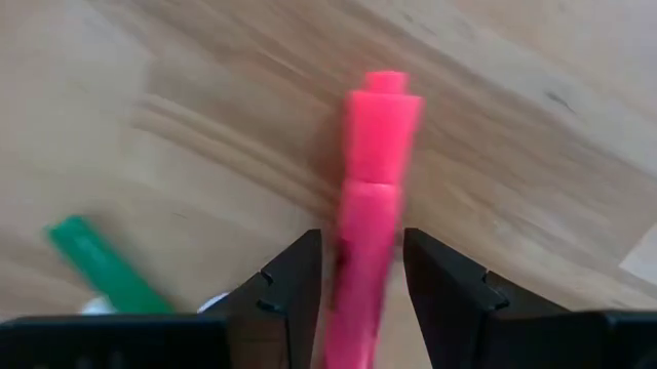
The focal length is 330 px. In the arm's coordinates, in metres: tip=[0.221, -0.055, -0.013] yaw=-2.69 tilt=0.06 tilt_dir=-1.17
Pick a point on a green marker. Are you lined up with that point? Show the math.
Green marker: at (80, 244)
Where the gripper would land: (365, 242)
Error right in the image ≈ -0.087 m
Error up in the image ≈ 0.003 m
Image right, in the arm's axes = (cos(yaw), sin(yaw)) = (cos(-2.69), sin(-2.69)) = (-0.900, -0.436)
Image up, in the arm's axes = (-sin(yaw), cos(yaw)) = (0.436, -0.900)
Move = error right × image right + error up × image up = -0.087 × (-0.900, -0.436) + 0.003 × (0.436, -0.900) = (0.080, 0.035) m
Target = tip + move = (0.221, -0.055) + (0.080, 0.035) = (0.301, -0.020) m
Length of the move = √(0.080² + 0.035²) = 0.087 m
Lined up (within 0.02 m)? 0.087 ≥ 0.02, so no
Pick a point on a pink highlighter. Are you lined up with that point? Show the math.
Pink highlighter: at (384, 109)
Where the gripper would land: (365, 242)
Error right in the image ≈ 0.003 m
Error up in the image ≈ 0.043 m
Image right, in the arm's axes = (cos(yaw), sin(yaw)) = (cos(-2.69), sin(-2.69)) = (-0.900, -0.436)
Image up, in the arm's axes = (-sin(yaw), cos(yaw)) = (0.436, -0.900)
Move = error right × image right + error up × image up = 0.003 × (-0.900, -0.436) + 0.043 × (0.436, -0.900) = (0.016, -0.040) m
Target = tip + move = (0.221, -0.055) + (0.016, -0.040) = (0.237, -0.095) m
Length of the move = √(0.016² + (-0.040)²) = 0.043 m
Lined up (within 0.02 m)? 0.043 ≥ 0.02, so no
